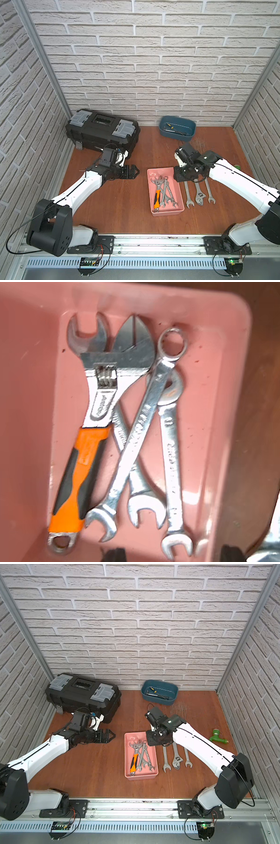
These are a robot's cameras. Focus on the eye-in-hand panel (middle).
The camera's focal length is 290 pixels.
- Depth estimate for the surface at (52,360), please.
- 25.0cm
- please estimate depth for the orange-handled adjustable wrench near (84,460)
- 24.9cm
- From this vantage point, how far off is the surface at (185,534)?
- 24.5cm
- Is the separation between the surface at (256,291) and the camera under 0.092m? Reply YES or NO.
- NO
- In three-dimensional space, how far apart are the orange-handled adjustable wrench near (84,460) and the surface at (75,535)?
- 6.8cm
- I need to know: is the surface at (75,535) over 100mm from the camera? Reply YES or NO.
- YES
